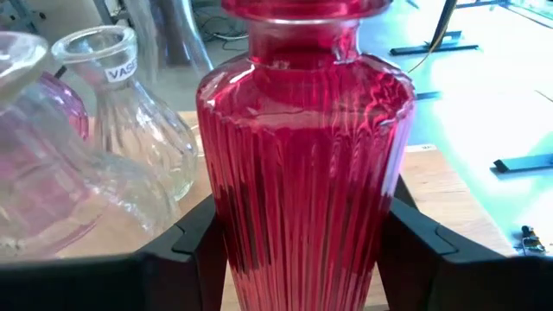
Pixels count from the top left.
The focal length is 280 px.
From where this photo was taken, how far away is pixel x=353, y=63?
6.8 cm

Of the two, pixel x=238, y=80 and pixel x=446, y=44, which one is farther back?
pixel x=446, y=44

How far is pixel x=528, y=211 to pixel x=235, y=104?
181.2 cm

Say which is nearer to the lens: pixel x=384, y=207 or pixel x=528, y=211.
pixel x=384, y=207

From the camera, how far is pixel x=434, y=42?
250.1 cm

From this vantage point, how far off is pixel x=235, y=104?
6.4 cm

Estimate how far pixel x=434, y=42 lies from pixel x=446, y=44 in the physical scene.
14.2 cm

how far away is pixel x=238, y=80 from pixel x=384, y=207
5.2 cm

